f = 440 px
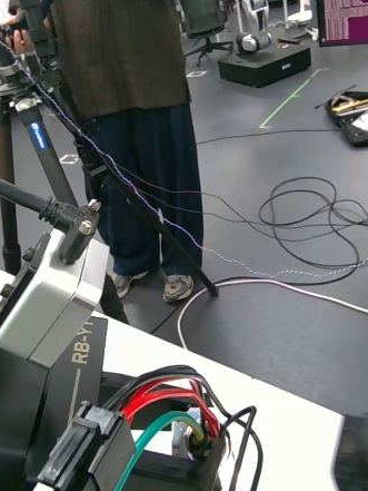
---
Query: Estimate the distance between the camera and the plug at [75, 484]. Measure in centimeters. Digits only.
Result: 9
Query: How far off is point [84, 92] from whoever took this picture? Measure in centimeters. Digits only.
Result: 115
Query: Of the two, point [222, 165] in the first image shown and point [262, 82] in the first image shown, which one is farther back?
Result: point [262, 82] in the first image shown
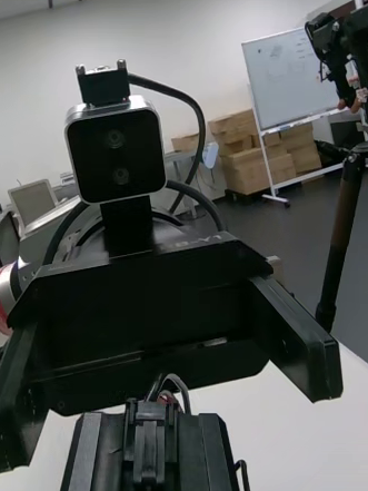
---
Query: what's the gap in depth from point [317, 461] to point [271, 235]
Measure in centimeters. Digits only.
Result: 323
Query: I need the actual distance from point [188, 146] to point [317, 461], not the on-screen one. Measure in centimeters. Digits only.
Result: 449
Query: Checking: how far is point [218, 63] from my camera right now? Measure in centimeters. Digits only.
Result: 483
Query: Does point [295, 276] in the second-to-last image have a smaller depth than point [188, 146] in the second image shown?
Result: Yes.
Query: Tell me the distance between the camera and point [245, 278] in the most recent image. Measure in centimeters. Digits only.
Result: 20
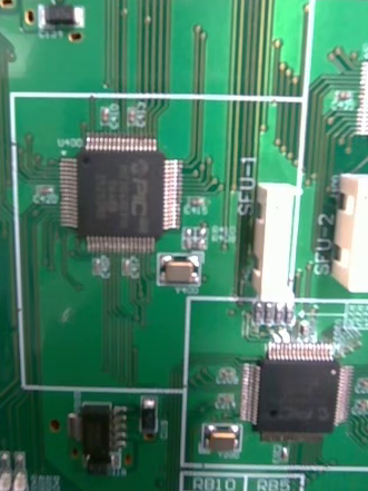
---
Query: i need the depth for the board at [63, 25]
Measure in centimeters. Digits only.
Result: 4
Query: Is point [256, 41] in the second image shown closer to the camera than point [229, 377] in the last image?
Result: No.
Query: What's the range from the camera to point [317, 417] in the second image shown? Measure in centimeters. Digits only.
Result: 65
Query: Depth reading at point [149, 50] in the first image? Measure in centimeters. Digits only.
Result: 108
